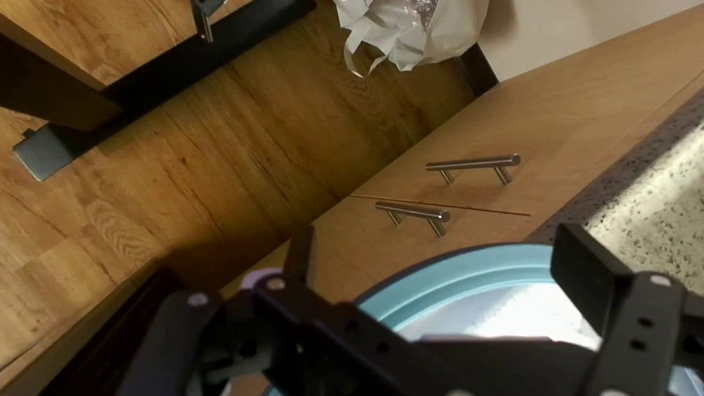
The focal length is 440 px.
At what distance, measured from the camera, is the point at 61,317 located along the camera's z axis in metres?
0.979

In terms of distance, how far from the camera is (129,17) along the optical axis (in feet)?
3.217

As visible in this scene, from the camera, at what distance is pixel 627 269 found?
12.7cm

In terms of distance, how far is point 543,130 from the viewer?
1.672 ft

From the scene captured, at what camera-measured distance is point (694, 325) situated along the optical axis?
11.0cm

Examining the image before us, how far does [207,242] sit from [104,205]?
9.26 inches

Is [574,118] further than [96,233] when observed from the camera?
No

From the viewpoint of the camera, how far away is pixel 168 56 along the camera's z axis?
933 millimetres

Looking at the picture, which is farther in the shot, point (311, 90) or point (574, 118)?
point (311, 90)

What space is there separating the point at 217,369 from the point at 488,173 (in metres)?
0.433

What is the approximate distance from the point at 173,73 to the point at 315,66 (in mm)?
320

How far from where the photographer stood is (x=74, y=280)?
985mm

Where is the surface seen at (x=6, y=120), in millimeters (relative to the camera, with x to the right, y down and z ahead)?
(-733, -166, 941)

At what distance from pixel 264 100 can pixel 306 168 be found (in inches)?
7.34

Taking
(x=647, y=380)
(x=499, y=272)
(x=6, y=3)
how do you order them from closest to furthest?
(x=647, y=380) → (x=499, y=272) → (x=6, y=3)

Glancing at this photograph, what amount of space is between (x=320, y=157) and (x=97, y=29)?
22.16 inches

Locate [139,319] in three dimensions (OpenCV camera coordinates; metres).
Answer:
(-0.337, 0.193, 0.701)

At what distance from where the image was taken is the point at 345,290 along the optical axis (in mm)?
493

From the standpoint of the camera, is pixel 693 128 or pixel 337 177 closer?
pixel 693 128

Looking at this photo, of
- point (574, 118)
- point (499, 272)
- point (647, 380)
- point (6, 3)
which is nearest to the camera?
point (647, 380)

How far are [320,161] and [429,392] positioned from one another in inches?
40.15

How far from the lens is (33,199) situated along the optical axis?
0.960m

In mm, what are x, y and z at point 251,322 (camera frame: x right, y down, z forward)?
(-25, 32, 112)
